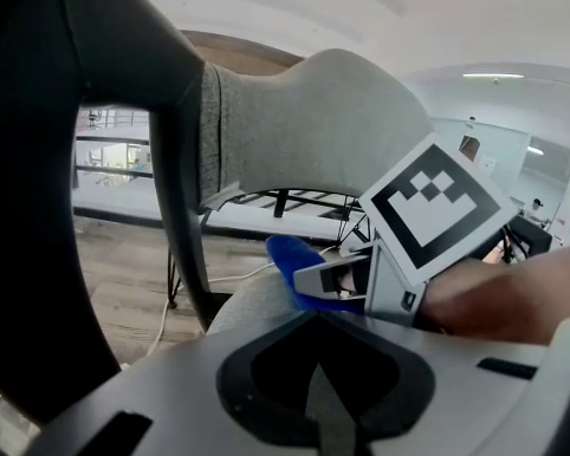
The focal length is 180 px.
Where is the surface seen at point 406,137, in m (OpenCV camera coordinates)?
(0.229, -0.178, 0.274)

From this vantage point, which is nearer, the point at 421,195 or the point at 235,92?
the point at 421,195

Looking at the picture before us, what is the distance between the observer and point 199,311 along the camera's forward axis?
0.198 m

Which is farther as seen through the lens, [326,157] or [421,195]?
[326,157]

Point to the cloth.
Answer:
[293, 267]

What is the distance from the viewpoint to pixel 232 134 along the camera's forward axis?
0.445 feet

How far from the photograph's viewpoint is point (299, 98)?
202 mm

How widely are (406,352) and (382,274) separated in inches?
1.75

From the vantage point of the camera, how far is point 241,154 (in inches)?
6.33

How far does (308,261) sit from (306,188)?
0.133m

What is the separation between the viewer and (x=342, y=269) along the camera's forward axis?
13.4cm

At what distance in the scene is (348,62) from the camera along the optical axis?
0.724ft

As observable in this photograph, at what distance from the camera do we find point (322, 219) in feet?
4.252

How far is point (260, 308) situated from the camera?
0.571 ft

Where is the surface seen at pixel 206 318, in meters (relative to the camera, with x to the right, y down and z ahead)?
(-0.102, 0.114, 0.210)

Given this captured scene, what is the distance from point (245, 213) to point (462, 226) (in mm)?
1110

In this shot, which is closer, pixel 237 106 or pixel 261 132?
pixel 237 106

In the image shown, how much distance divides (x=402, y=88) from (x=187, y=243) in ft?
1.462
